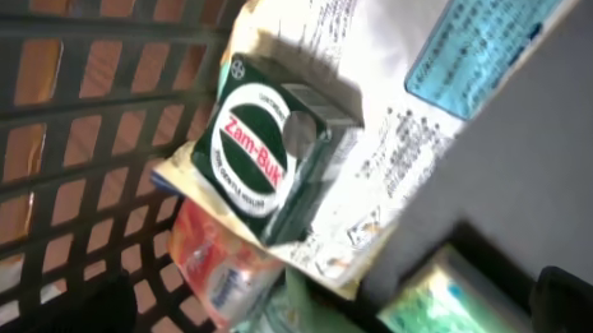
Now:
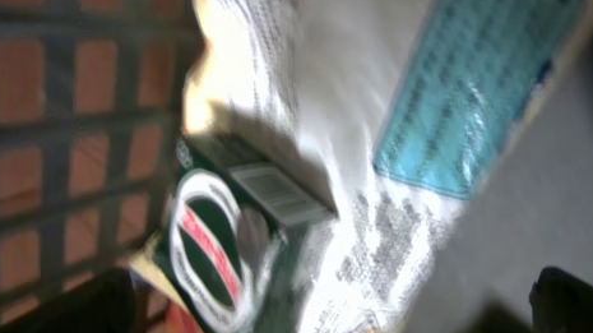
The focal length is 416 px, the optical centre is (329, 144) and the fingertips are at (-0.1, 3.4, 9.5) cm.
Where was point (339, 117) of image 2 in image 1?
[383, 46]
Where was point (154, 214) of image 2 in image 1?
[183, 126]
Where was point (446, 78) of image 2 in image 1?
[468, 25]
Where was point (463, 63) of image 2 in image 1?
[481, 15]
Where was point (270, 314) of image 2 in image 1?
[303, 198]
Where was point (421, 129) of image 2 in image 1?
[444, 61]
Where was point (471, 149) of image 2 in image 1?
[476, 82]
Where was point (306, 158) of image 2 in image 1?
[343, 80]
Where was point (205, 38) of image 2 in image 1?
out of view
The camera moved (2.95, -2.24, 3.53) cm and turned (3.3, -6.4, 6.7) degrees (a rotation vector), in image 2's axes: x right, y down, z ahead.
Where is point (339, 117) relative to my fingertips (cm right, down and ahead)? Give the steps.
Same point in image 1: (383, 46)
Lens distortion: small
Without the rotation = (383, 46) rotated by (-3.3, 6.4, -6.7) degrees = (419, 61)
Disparity in x = 419 - 339 = 80 px
Pixels from centre = 419 - 329 = 90 px
Depth = (focal length · move right - pixels from centre · move ahead) / disparity = (416 · 2.95 - 90 · 3.53) / 80 = (1227.2 - 317.7) / 80 = 909.5 / 80 = 11.4 cm
Right of the camera = (x - centre x) · depth / focal length = (339 - 329) · 11.4 / 416 = 0.3 cm
Down from the camera = (y - centre y) · depth / focal length = (117 - 144) · 11.4 / 416 = -0.7 cm
Offset = (right, down, depth) - fingertips = (0.3, -0.7, 11.4) - (-0.1, 3.4, 9.5) = (0.4, -4.1, 1.9) cm
Between the fingers? no
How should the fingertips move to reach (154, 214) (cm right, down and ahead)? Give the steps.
Same point in image 1: (183, 126)
Lens distortion: small
Without the rotation = (183, 126) rotated by (-3.3, 6.4, -6.7) degrees = (234, 164)
Disparity in x = 234 - 154 = 80 px
Pixels from centre = 234 - 329 = -95 px
Depth = (focal length · move right - pixels from centre · move ahead) / disparity = (416 · 2.95 - (-95) · 3.53) / 80 = (1227.2 - (-335.35)) / 80 = 1562.55 / 80 = 19.5 cm
Right of the camera = (x - centre x) · depth / focal length = (154 - 329) · 19.5 / 416 = -8.2 cm
Down from the camera = (y - centre y) · depth / focal length = (214 - 144) · 19.5 / 416 = 3.3 cm
Offset = (right, down, depth) - fingertips = (-8.2, 3.3, 19.5) - (-0.1, 3.4, 9.5) = (-8.1, -0.1, 10.0) cm
Between the fingers? no
